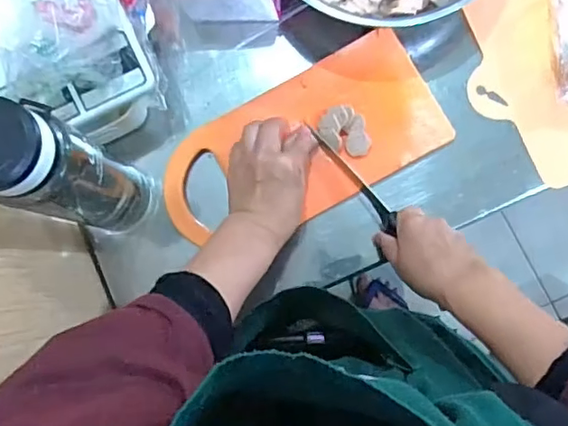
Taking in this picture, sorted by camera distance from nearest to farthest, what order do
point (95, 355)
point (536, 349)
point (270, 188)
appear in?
point (95, 355)
point (536, 349)
point (270, 188)

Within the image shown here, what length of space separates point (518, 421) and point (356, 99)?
391 millimetres

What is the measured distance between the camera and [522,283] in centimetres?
123.7

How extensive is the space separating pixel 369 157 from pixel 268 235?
15.6 cm

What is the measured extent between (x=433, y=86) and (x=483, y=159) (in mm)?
95

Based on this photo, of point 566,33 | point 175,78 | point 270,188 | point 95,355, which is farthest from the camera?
point 175,78

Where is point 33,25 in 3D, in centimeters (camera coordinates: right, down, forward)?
(-22.3, -16.7, 49.1)

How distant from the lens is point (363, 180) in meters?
0.567

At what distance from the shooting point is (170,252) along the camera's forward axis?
0.626m

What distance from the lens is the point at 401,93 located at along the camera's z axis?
1.911 feet

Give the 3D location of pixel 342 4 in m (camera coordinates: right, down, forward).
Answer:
(0.057, -0.203, 0.542)

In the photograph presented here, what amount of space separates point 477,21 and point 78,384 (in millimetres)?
519

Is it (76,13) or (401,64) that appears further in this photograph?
(401,64)

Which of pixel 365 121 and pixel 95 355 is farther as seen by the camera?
pixel 365 121

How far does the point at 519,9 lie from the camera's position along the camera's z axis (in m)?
0.582

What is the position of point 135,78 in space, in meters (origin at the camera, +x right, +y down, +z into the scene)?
(-0.146, -0.132, 0.542)

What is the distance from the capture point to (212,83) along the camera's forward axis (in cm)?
62.3

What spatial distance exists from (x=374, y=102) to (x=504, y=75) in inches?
5.46

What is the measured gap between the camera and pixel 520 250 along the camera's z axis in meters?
1.224

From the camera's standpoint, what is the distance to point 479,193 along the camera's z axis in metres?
0.594

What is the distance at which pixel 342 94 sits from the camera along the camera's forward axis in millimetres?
590

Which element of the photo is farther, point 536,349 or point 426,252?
point 426,252

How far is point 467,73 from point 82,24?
1.274 feet
